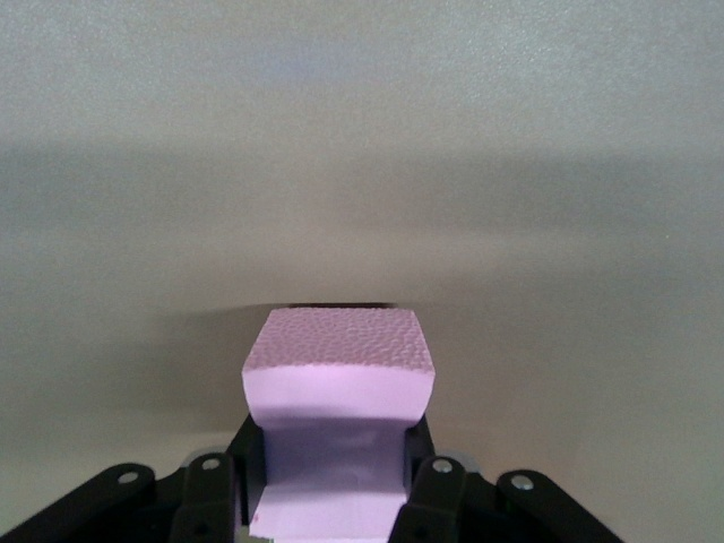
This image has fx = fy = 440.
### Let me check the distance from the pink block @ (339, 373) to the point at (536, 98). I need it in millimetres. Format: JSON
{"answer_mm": 132}

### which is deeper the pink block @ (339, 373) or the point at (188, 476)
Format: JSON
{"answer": "pink block @ (339, 373)"}

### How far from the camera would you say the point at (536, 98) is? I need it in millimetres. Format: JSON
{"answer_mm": 173}

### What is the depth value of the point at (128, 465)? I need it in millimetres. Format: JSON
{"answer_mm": 110}

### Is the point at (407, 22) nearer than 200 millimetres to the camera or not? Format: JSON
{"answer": true}

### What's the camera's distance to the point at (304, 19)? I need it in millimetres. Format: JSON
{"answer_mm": 155}

